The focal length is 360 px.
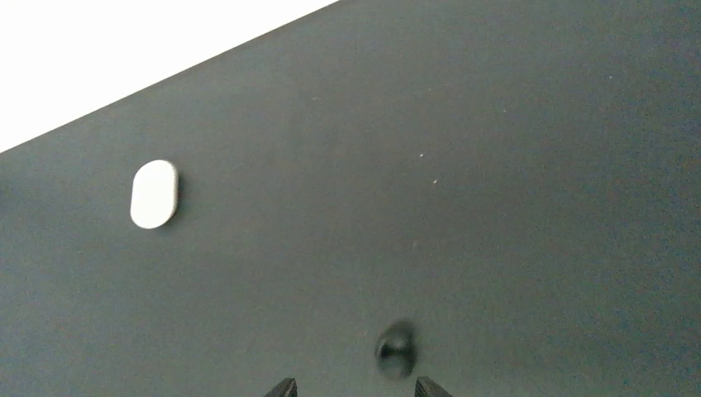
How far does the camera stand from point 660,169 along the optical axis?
19.7 centimetres

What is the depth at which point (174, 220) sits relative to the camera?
327mm

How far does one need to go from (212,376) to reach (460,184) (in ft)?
0.715

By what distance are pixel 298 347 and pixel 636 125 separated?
25.0cm

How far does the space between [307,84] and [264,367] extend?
23.9 centimetres

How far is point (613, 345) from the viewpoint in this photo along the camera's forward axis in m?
0.175

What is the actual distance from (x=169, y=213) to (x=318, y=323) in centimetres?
18.3

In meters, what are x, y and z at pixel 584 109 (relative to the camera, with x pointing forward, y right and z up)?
(0.226, 0.152, 0.057)

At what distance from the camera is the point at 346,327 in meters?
0.228

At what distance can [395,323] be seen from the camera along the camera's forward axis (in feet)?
0.714

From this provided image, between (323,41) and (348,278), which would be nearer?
(348,278)

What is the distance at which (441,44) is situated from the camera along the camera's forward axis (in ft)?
0.953

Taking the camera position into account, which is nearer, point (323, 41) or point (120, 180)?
point (323, 41)

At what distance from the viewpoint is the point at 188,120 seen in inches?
14.97

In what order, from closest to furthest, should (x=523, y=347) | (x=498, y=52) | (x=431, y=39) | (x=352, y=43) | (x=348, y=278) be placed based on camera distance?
(x=523, y=347) < (x=348, y=278) < (x=498, y=52) < (x=431, y=39) < (x=352, y=43)

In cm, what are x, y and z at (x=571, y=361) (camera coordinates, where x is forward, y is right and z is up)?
(17.9, 11.4, -8.2)

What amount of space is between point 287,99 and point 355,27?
0.311ft

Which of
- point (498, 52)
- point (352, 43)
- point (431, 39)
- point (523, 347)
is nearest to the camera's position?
point (523, 347)

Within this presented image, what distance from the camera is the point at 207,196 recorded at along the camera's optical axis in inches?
12.73

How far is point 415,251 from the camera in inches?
9.09

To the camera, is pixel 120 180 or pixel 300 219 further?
pixel 120 180

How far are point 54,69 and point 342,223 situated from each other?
0.425 m

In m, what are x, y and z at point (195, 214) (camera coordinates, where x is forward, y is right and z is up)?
(0.321, -0.135, -0.013)
